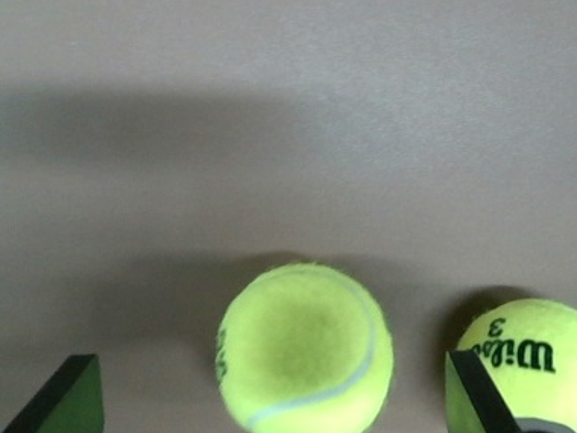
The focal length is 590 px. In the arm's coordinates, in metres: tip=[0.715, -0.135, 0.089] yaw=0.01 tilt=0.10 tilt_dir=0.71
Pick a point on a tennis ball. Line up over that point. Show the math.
Tennis ball: at (304, 359)
Going straight down, the gripper lands at: (272, 316)
Gap right in the image ≈ 0.010 m
Gap up in the image ≈ -0.012 m
Image right, in the arm's axes = (cos(yaw), sin(yaw)) = (cos(0.01), sin(0.01)) = (1.000, 0.010)
Image up, in the arm's axes = (-sin(yaw), cos(yaw)) = (-0.010, 1.000)
Move = gap right × image right + gap up × image up = 0.010 × (1.000, 0.010) + (-0.012) × (-0.010, 1.000) = (0.010, -0.012) m
New position = tip + move = (0.715, -0.135) + (0.010, -0.012) = (0.725, -0.147) m
Length of the move = √(0.010² + (-0.012)²) = 0.016 m
Lined up before the move (within 0.02 m)? 0.016 < 0.02, so yes
